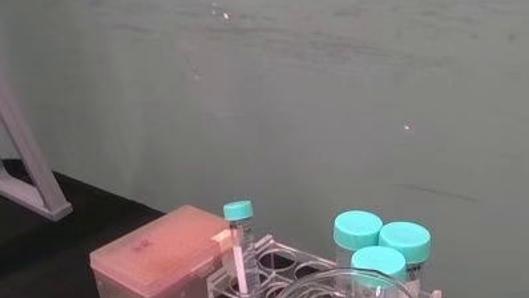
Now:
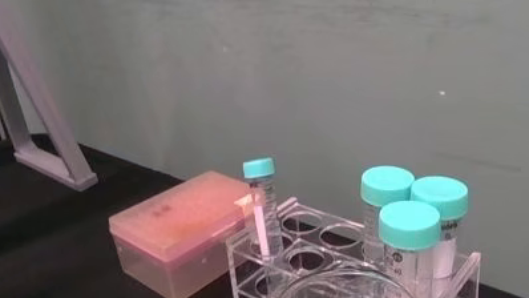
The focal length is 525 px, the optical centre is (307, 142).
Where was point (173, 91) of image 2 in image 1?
[144, 116]
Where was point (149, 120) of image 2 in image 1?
[119, 143]
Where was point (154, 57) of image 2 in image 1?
[126, 82]
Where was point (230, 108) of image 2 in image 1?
[201, 134]
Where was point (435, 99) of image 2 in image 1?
[400, 133]
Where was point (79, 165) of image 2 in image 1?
[54, 195]
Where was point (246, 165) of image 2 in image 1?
[227, 208]
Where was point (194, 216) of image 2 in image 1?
[173, 251]
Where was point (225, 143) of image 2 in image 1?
[195, 168]
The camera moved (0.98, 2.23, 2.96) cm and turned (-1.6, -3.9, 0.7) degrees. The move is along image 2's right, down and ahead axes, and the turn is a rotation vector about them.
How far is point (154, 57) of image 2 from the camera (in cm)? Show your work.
Same point in image 1: (126, 82)
Lens distortion: small
Without the rotation = (126, 82) rotated by (1.6, 3.9, -0.7) degrees = (164, 70)
Shift in y = 70 - 57 = 13 px
Pixels from centre = 70 - 142 = -72 px
Depth = (focal length * move down - pixels from centre * move ahead) / shift = (525 * 2.23 - (-72) * 2.96) / 13 = (1170.75 - (-213.12)) / 13 = 1383.87 / 13 = 106.5 cm
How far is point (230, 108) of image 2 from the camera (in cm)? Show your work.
Same point in image 1: (201, 134)
Lens distortion: small
Without the rotation = (201, 134) rotated by (1.6, 3.9, -0.7) degrees = (238, 121)
Shift in y = 121 - 108 = 13 px
Pixels from centre = 121 - 142 = -21 px
Depth = (focal length * move down - pixels from centre * move ahead) / shift = (525 * 2.23 - (-21) * 2.96) / 13 = (1170.75 - (-62.16)) / 13 = 1232.91 / 13 = 94.8 cm
